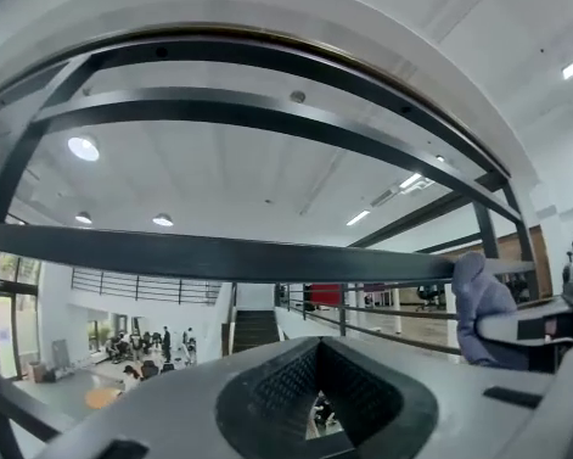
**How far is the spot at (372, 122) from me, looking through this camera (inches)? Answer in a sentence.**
Looking through the camera, the spot at (372, 122) is about 114.8in away.

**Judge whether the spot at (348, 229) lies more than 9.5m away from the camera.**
No

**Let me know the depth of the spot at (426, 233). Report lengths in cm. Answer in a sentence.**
In camera coordinates, the spot at (426, 233) has a depth of 436.0cm.

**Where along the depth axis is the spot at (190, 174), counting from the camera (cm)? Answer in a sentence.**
From where the picture was taken, the spot at (190, 174) is about 506.9cm away.

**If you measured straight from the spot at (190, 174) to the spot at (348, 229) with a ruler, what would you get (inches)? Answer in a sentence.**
A string stretched from the spot at (190, 174) to the spot at (348, 229) would measure 229.3in.

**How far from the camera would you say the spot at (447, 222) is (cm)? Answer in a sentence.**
Seen from the camera, the spot at (447, 222) lies at a depth of 372.5cm.

